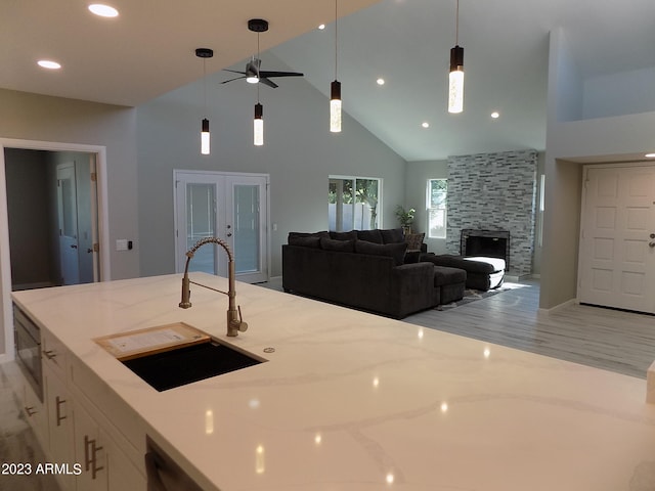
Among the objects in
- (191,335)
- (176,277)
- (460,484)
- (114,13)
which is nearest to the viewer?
(460,484)

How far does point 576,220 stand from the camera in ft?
21.6

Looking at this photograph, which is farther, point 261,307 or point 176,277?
point 176,277

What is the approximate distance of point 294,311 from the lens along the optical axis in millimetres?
2389

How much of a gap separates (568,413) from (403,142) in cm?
941

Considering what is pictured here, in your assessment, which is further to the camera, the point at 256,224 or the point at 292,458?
the point at 256,224

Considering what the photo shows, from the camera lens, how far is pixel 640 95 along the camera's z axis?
6.11m

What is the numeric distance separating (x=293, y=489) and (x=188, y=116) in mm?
7055

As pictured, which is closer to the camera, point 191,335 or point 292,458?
point 292,458

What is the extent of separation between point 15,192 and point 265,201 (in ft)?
13.2

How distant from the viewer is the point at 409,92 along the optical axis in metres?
8.09

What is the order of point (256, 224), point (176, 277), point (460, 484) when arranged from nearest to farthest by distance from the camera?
point (460, 484)
point (176, 277)
point (256, 224)

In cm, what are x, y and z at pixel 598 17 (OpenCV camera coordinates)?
(332, -279, 548)

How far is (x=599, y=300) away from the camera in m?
6.49

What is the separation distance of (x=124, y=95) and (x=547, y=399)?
14.2 feet

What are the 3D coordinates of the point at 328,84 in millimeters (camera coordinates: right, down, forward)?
(10, -3098, 8594)

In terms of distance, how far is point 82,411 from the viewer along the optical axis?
1.81m

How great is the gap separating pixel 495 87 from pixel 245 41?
5.63 metres

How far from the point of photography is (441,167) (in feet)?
34.4

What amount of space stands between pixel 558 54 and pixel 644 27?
3.08ft

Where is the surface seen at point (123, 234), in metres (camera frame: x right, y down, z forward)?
(-2.22, -0.12, 4.87)

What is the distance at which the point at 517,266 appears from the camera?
8.99 m

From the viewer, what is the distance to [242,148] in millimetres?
7773
